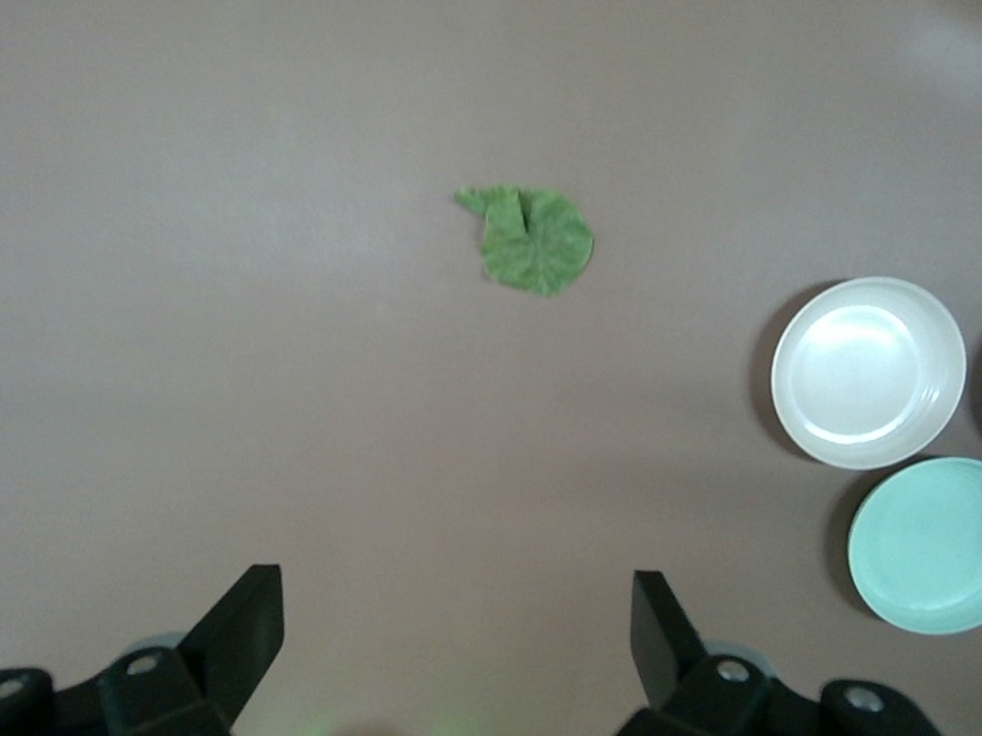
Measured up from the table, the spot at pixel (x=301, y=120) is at 0.000m.
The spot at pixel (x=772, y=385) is 0.020m above the table.
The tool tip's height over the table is 0.478m.
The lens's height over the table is 0.633m.
